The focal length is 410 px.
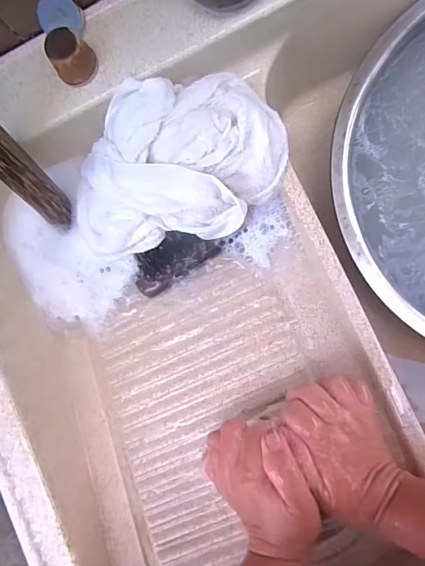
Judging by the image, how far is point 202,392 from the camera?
438 mm

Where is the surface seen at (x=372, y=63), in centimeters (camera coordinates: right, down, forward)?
(16.4, -22.6, 42.5)

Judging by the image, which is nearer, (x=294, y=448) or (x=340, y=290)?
(x=294, y=448)

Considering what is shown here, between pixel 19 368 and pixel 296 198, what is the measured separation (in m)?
0.323

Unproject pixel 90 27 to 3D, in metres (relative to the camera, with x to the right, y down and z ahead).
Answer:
(-0.111, -0.233, 0.376)

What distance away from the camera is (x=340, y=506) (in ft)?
1.064

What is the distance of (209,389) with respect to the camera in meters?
0.437

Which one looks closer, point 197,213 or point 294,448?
point 294,448

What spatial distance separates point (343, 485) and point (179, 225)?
0.907ft

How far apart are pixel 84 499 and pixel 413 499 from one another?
304 millimetres

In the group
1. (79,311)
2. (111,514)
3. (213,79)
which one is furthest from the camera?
(79,311)

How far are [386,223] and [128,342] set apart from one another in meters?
0.311

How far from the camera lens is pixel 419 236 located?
0.441 m

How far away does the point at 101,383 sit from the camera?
0.471 meters

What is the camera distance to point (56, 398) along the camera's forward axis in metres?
0.445

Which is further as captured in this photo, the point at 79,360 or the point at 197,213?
the point at 79,360

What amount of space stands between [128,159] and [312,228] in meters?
0.189

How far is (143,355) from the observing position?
1.512 feet

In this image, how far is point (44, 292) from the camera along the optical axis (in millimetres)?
477

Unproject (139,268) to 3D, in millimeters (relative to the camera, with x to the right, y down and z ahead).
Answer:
(-81, -16, 459)

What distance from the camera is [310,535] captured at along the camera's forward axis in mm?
325

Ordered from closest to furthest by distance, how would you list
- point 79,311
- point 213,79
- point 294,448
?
point 294,448
point 213,79
point 79,311

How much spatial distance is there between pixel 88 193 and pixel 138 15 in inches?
6.80
